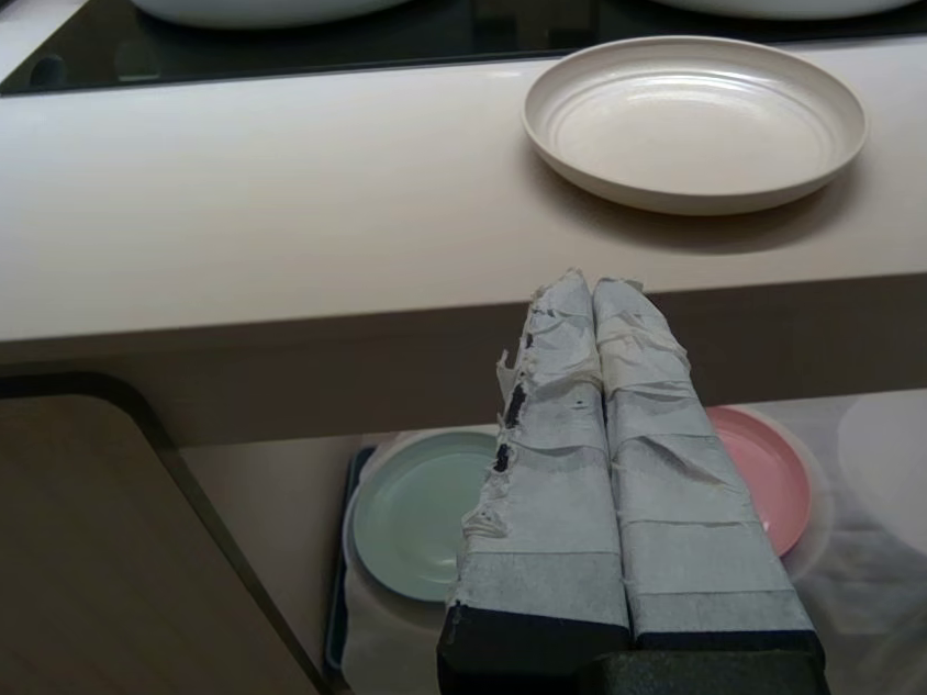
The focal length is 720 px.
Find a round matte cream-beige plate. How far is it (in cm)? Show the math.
Pixel: (693, 125)
Opposite edges: (525, 125), (867, 125)
Apparent size = 867 - 525 = 342 px
Real size ≈ 19.5 cm
Depth = focal length * real size / apparent size = 720 * 19.5 / 342 = 41.1 cm
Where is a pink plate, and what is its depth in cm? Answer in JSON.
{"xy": [772, 469], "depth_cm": 73.7}
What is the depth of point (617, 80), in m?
0.481
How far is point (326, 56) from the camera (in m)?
0.548
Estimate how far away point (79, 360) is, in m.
0.351
